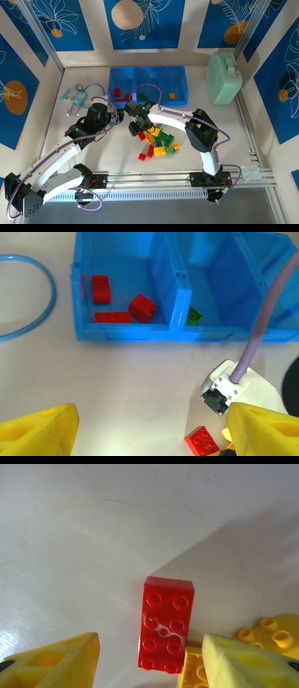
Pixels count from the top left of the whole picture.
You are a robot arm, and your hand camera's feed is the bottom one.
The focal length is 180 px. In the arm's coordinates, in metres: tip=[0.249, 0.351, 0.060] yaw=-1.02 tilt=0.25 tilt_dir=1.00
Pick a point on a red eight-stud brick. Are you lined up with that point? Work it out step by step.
Red eight-stud brick: at (165, 625)
Spot straight below the gripper: (154, 621)
Error right in the picture ≈ 0.006 m
Error up in the picture ≈ -0.003 m
Picture right, in the arm's axes = (cos(yaw), sin(yaw)) = (cos(-1.02), sin(-1.02)) = (0.523, -0.852)
Picture up, in the arm's axes = (-sin(yaw), cos(yaw)) = (0.852, 0.523)
Move = error right · picture right + error up · picture up = 0.006 · (0.523, -0.852) + (-0.003) · (0.852, 0.523) = (0.001, -0.007) m
New position = tip + move = (0.249, 0.351) + (0.001, -0.007) = (0.250, 0.344) m
Length of the move = √(0.001² + (-0.007)²) = 0.007 m
Lined up (within 0.02 m)? 0.007 < 0.02, so yes
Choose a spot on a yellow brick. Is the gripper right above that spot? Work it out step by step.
Yellow brick: at (193, 670)
Spot straight below the gripper: (154, 621)
Error right in the picture ≈ 0.026 m
Error up in the picture ≈ -0.036 m
Picture right, in the arm's axes = (cos(yaw), sin(yaw)) = (cos(-1.02), sin(-1.02)) = (0.523, -0.852)
Picture up, in the arm's axes = (-sin(yaw), cos(yaw)) = (0.852, 0.523)
Move = error right · picture right + error up · picture up = 0.026 · (0.523, -0.852) + (-0.036) · (0.852, 0.523) = (-0.017, -0.041) m
New position = tip + move = (0.249, 0.351) + (-0.017, -0.041) = (0.232, 0.310) m
Length of the move = √((-0.017)² + (-0.041)²) = 0.044 m
Lined up (within 0.02 m)? 0.044 ≥ 0.02, so no
